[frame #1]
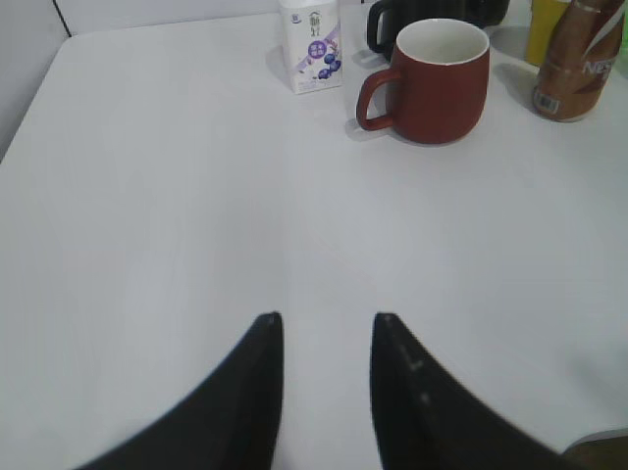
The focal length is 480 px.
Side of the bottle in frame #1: right.
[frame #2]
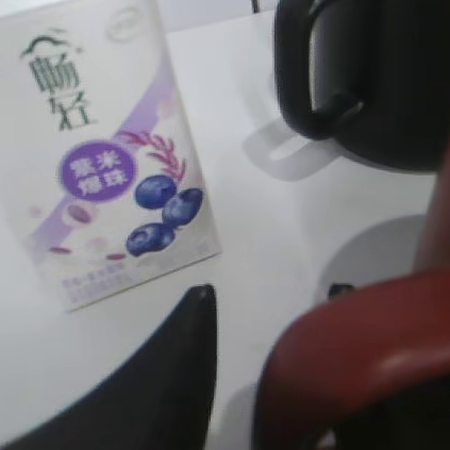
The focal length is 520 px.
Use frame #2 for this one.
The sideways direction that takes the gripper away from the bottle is right.
